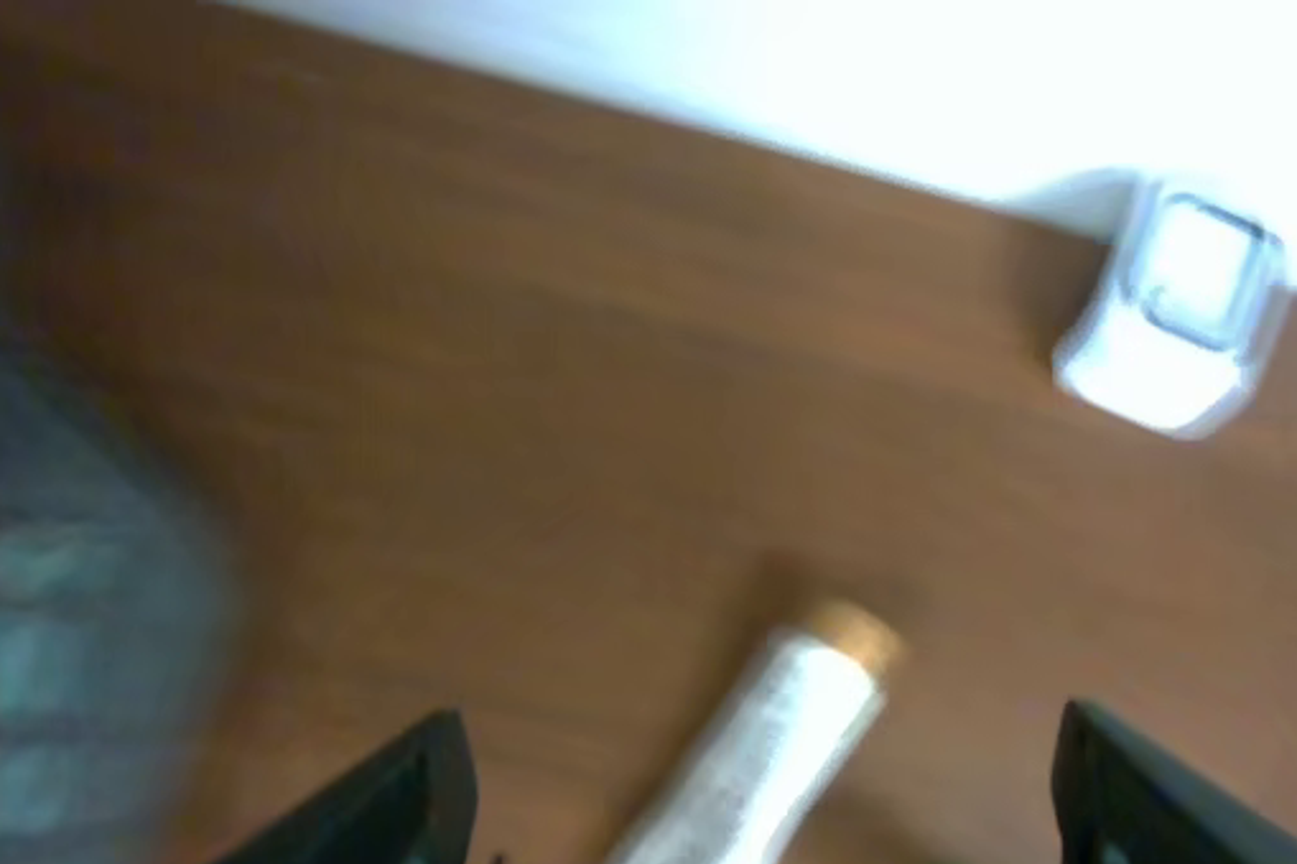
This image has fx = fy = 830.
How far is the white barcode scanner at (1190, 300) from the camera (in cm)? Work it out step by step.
True span ≈ 13.7 cm
Edge pixels: (1130, 419), (1236, 210)
Apparent span = √((1236 - 1130)² + (419 - 210)²) = 234 px
Distance = focal length × true span / apparent span = 830 × 13.7 / 234 = 48.6 cm
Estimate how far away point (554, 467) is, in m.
0.46
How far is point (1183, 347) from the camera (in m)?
0.48
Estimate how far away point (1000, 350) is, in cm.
53.5
